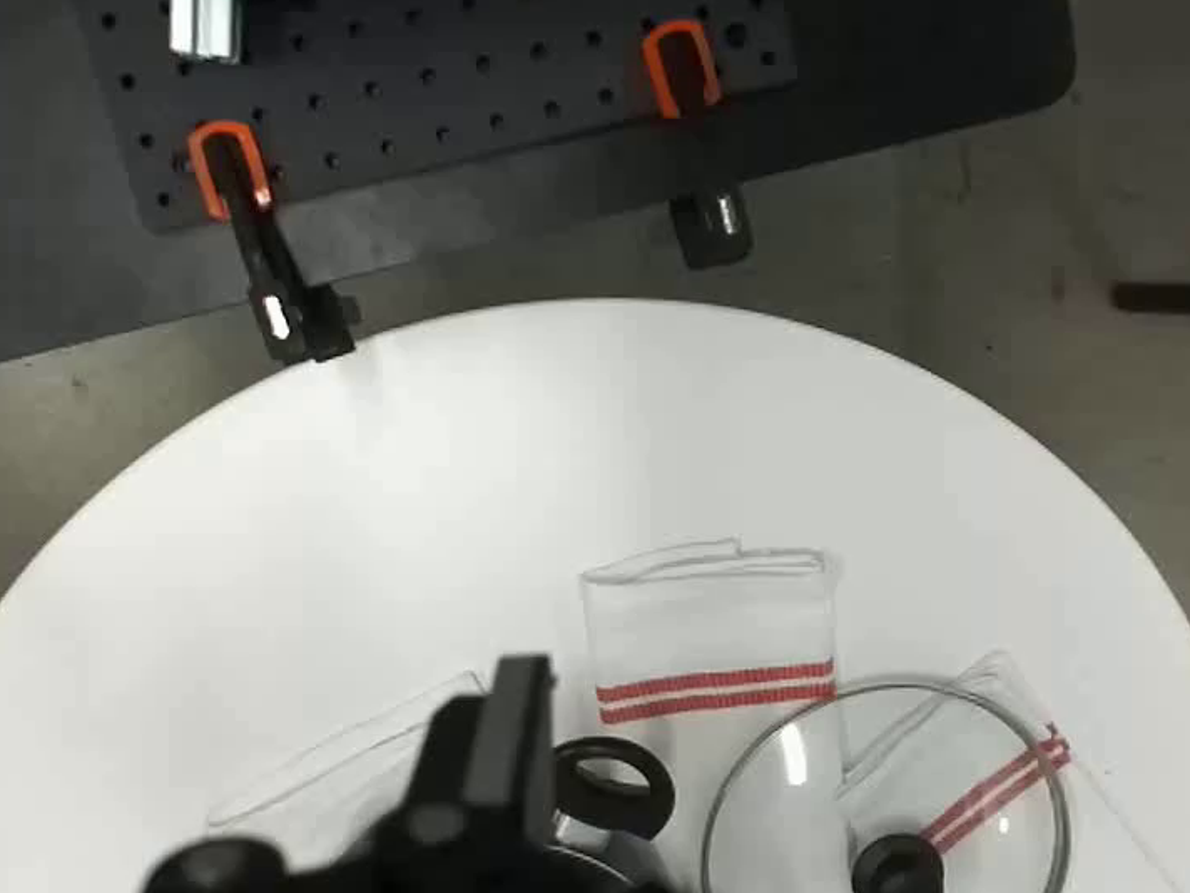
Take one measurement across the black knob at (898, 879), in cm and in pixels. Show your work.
Actual size ≈ 5.9 cm
Endpoints: (851, 879), (943, 879)
Size in the image = 943 − 851 = 92 px
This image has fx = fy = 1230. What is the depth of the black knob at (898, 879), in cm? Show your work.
Distance = focal length × actual size / size in the image = 1230 × 5.9 / 92 = 78.9 cm
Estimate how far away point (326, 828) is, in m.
0.78
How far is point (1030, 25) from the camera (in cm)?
64.6
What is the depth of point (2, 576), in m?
1.48
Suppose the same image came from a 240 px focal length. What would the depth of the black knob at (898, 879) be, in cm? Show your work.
Distance = focal length × actual size / size in the image = 240 × 5.9 / 92 = 15.4 cm
